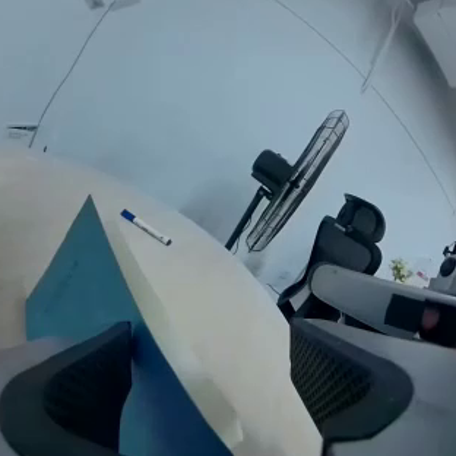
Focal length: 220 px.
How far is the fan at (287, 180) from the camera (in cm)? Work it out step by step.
True size ~ 28.5 cm
Edges: (256, 161), (307, 193)
Size in the image = sqrt((307 - 256)**2 + (193 - 161)**2) = 60 px
Depth = focal length * true size / size in the image = 220 * 28.5 / 60 = 104.5 cm
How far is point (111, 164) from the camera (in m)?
1.344
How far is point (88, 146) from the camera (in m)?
1.256
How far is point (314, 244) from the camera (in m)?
1.346
